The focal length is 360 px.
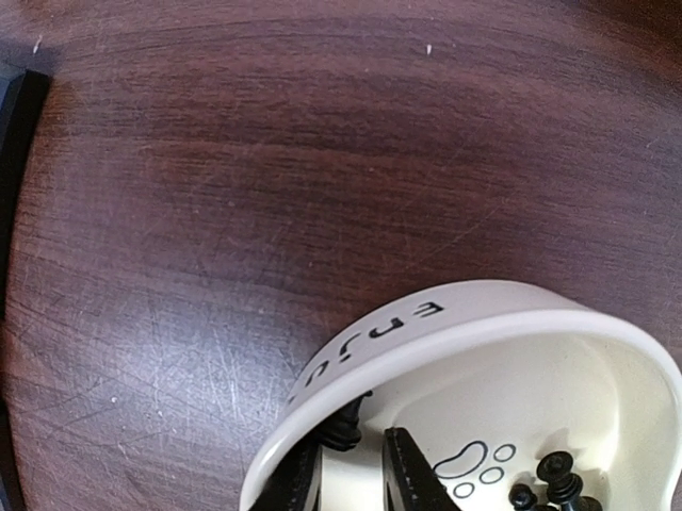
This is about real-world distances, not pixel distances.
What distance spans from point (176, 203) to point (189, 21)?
0.061 metres

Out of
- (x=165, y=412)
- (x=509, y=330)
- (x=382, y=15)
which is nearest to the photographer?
(x=509, y=330)

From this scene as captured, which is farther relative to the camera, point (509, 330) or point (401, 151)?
point (401, 151)

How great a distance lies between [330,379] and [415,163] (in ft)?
0.196

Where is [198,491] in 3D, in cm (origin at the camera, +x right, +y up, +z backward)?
(-5.9, -9.5, -11.4)

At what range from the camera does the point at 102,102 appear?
0.098 metres

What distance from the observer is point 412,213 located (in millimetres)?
96

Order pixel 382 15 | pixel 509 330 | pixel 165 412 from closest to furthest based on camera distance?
pixel 509 330
pixel 382 15
pixel 165 412

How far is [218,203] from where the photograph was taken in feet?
0.327

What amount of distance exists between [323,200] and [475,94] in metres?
0.053

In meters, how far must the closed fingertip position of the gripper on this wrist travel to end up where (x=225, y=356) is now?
0.047

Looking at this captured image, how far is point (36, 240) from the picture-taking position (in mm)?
106

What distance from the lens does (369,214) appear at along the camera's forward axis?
0.097m

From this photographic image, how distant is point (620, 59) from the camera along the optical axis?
85 mm

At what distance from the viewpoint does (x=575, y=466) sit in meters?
0.090

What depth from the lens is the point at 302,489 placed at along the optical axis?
0.213ft

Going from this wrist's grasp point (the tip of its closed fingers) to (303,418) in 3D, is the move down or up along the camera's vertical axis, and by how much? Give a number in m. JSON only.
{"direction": "up", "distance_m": 0.022}

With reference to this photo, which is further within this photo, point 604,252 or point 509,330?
point 604,252

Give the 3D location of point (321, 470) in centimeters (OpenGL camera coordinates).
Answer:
(-0.7, -6.2, -9.0)

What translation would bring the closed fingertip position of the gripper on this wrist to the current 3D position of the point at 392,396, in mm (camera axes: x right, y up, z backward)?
(11, 15, -1)

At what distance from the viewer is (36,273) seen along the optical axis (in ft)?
0.355

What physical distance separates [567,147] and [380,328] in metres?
0.076

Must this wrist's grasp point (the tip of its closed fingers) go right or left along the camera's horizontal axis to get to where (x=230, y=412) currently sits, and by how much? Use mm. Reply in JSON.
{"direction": "left", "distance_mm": 40}

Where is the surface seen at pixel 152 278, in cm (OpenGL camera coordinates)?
(-6.2, -0.8, -10.4)

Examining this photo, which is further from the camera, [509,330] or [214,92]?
[214,92]

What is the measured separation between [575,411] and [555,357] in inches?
0.91

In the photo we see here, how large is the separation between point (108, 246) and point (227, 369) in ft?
0.190
